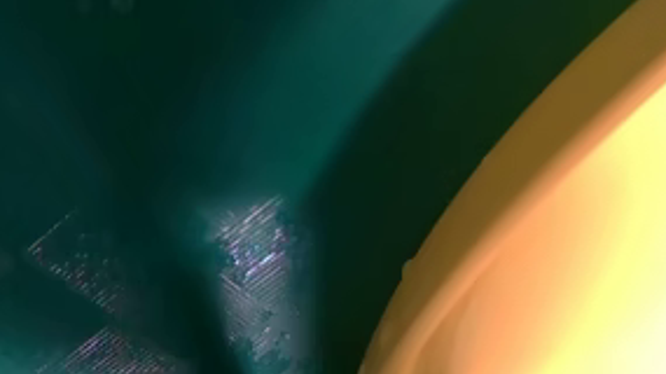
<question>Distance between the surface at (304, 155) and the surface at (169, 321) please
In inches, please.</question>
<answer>around 1.0 in</answer>
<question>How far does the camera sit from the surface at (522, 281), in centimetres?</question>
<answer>around 8.4 cm</answer>
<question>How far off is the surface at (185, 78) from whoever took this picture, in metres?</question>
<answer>around 0.070 m</answer>
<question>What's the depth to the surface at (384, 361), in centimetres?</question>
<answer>around 8.7 cm</answer>
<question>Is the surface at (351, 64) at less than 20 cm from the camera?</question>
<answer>yes</answer>
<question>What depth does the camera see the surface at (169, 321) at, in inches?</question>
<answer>around 3.4 in</answer>
